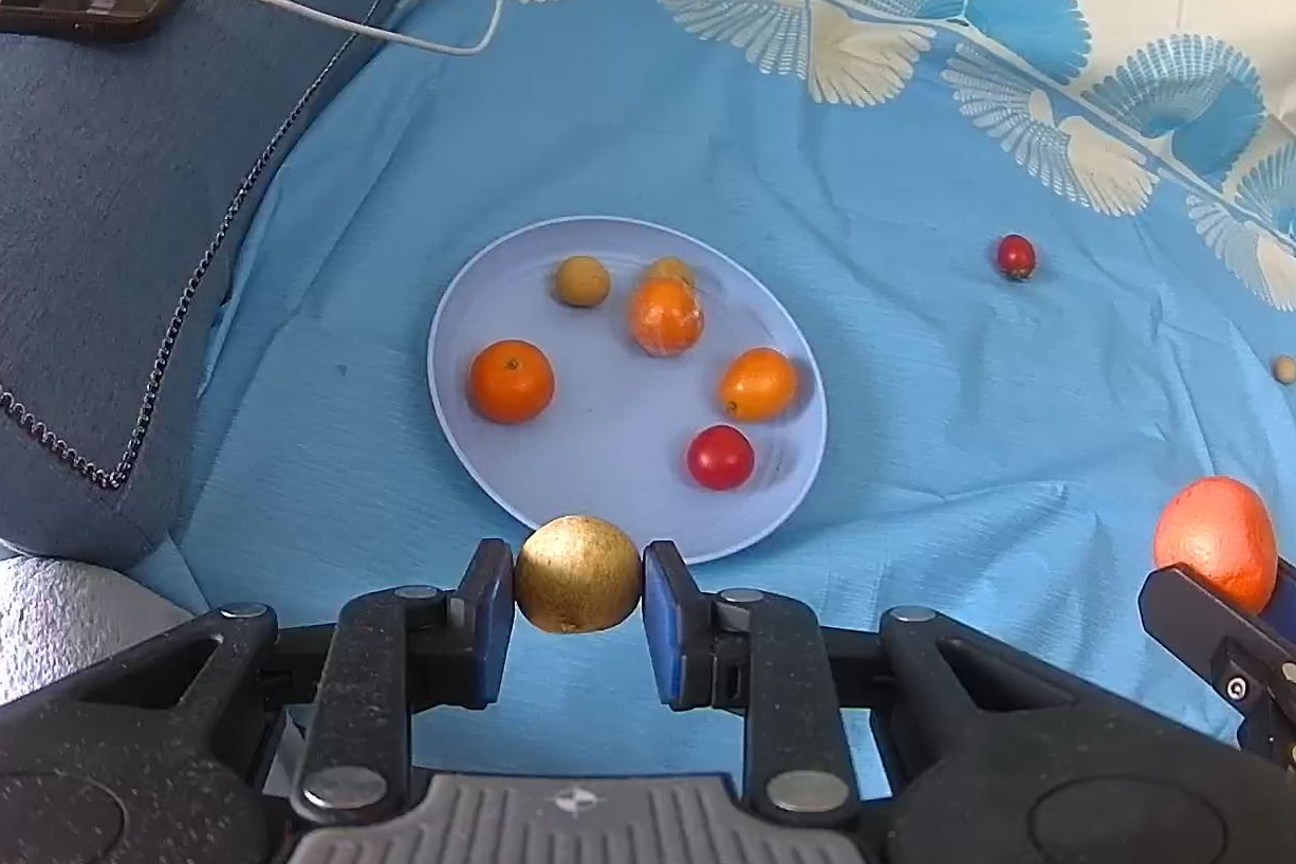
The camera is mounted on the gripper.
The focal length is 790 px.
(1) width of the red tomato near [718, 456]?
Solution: 1.2 inches.
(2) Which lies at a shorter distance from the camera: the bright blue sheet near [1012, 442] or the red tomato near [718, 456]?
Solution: The red tomato.
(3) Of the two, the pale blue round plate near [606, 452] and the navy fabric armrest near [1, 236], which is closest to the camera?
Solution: The navy fabric armrest.
